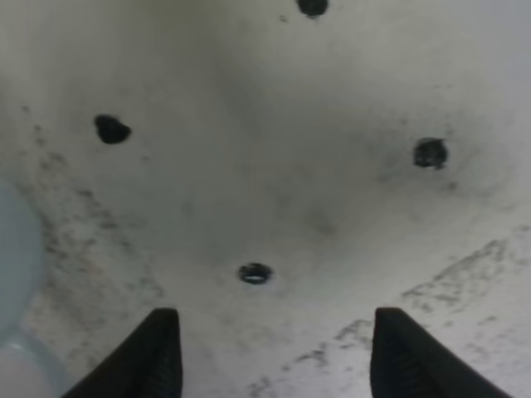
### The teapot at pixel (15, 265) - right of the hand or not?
no

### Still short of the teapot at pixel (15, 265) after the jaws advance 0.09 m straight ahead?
no

